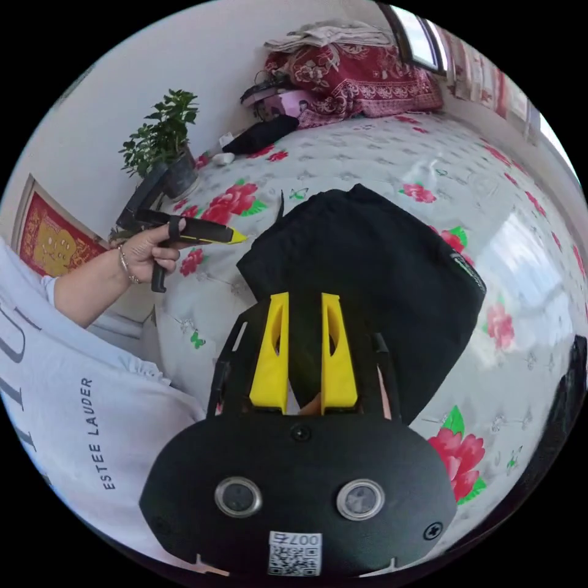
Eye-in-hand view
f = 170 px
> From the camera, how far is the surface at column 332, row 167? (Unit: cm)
37
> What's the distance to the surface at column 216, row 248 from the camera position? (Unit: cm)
35
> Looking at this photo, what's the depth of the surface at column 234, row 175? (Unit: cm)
49
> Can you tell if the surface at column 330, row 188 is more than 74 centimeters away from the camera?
Nope.
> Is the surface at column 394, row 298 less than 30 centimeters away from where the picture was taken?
Yep.
